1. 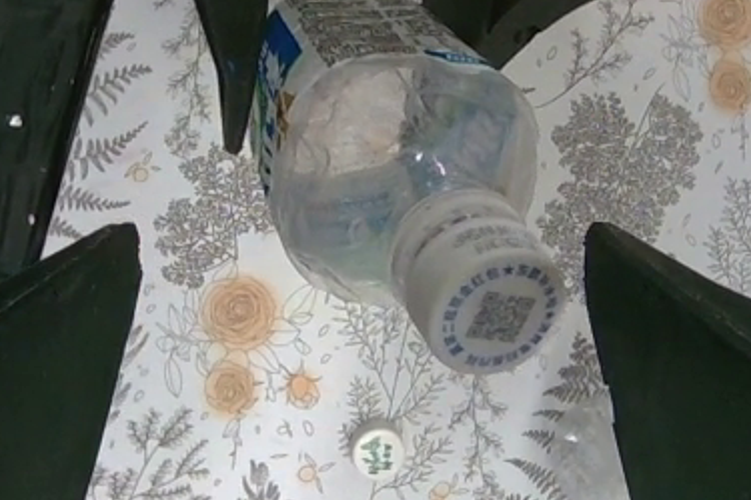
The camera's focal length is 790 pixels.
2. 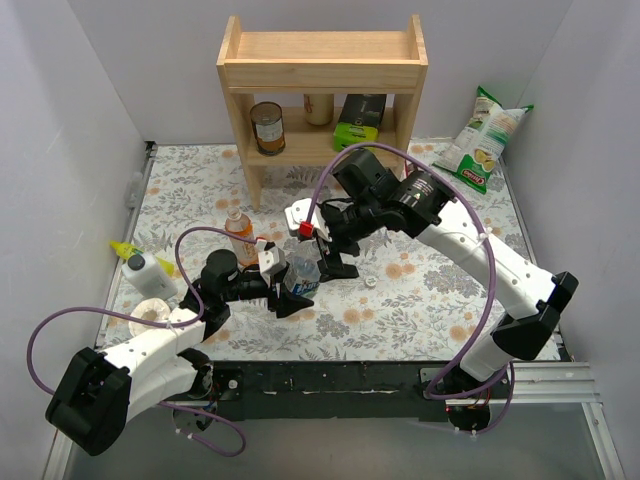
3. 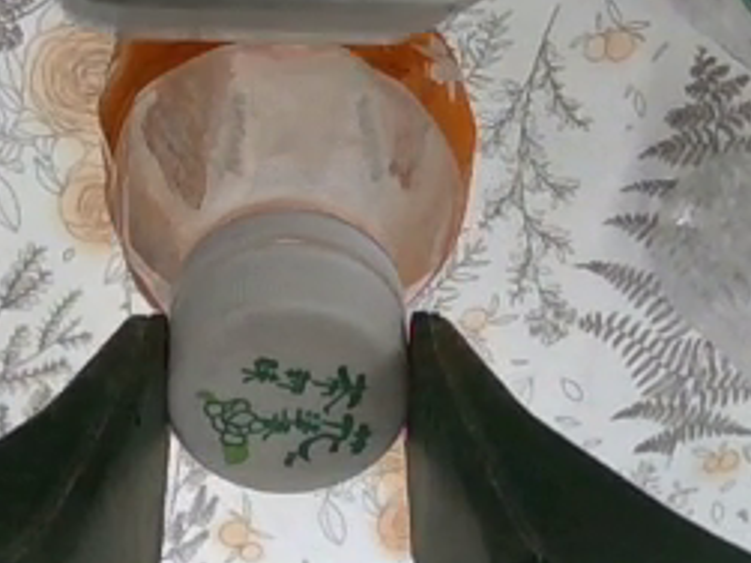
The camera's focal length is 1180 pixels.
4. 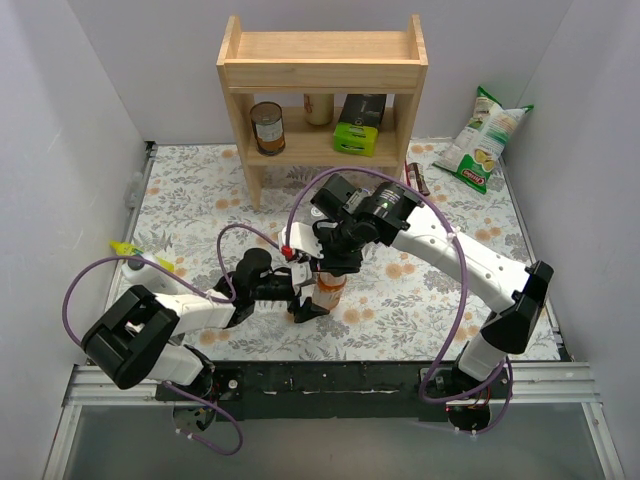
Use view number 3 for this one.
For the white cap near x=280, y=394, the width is three centimetres.
